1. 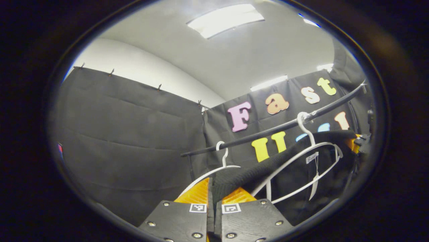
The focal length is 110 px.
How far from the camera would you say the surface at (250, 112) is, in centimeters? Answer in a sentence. Relative to the camera, the surface at (250, 112) sits at a depth of 113.7 cm.
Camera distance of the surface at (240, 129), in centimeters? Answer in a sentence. The distance from the camera to the surface at (240, 129) is 109.9 cm.
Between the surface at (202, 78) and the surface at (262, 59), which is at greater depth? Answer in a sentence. Comparing the surface at (202, 78) with the surface at (262, 59), the object at greater depth is the surface at (202, 78).
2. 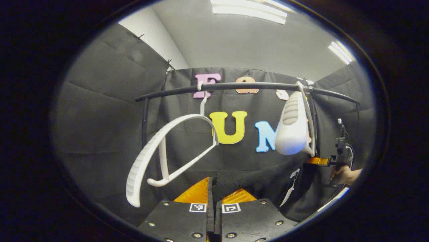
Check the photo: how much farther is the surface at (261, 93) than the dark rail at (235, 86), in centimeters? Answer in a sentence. The surface at (261, 93) sits deeper in the scene than the dark rail at (235, 86), by 79.2 cm.
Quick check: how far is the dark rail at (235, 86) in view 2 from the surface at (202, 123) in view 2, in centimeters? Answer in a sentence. The distance separating the dark rail at (235, 86) in view 2 and the surface at (202, 123) in view 2 is roughly 72.6 cm.
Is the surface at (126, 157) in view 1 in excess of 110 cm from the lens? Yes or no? no
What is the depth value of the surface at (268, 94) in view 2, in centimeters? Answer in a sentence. Relative to the camera, the surface at (268, 94) in view 2 sits at a depth of 101.7 cm.
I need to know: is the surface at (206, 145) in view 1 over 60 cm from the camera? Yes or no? yes
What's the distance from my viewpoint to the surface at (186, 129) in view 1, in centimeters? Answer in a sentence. The distance between the camera and the surface at (186, 129) in view 1 comes out to 113.6 cm.
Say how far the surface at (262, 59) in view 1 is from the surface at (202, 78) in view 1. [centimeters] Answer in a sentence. From the surface at (262, 59) in view 1 to the surface at (202, 78) in view 1 it is 153.4 cm.
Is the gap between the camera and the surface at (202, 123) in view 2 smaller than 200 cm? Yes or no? yes
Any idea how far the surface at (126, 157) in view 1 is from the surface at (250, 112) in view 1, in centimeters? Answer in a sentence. Taking depth into account, the surface at (126, 157) in view 1 and the surface at (250, 112) in view 1 are 123.9 cm apart.
